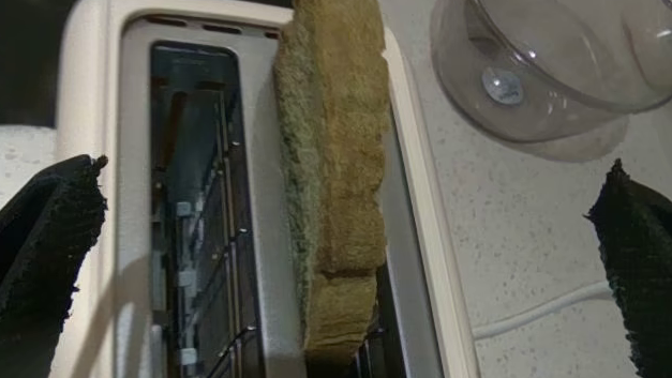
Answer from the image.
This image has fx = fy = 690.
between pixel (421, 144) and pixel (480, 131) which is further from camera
pixel (480, 131)
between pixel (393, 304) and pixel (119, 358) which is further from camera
pixel (393, 304)
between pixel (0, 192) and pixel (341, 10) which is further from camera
pixel (0, 192)
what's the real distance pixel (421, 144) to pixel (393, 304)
6.2 centimetres
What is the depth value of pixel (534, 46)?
53.4 centimetres
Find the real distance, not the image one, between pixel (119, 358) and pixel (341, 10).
10.2 centimetres
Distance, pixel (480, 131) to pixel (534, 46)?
8.4 centimetres
